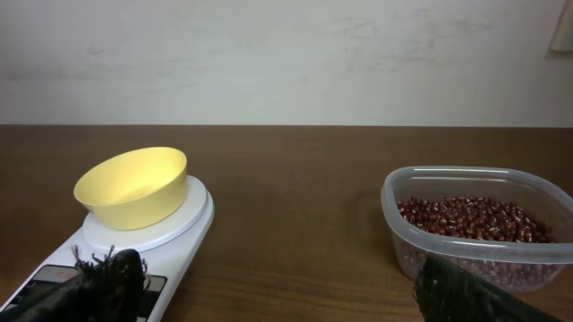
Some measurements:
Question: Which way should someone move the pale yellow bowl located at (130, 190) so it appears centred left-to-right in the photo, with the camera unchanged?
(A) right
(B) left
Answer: (A) right

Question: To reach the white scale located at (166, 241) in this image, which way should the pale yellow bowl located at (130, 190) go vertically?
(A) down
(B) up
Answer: (A) down

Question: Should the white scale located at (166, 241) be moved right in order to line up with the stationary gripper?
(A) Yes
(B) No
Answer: (A) Yes

